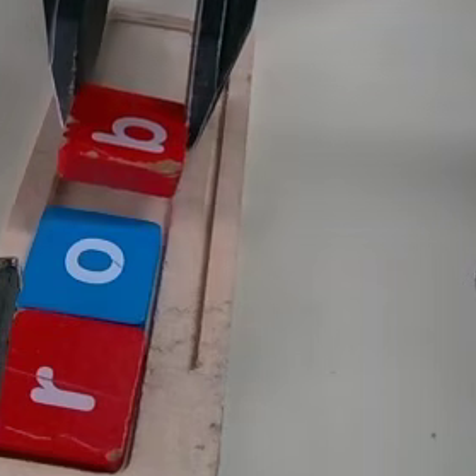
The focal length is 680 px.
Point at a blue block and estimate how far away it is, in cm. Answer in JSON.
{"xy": [92, 261], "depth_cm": 16.7}
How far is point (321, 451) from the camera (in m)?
0.15
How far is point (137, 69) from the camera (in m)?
0.22
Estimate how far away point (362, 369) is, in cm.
16.7
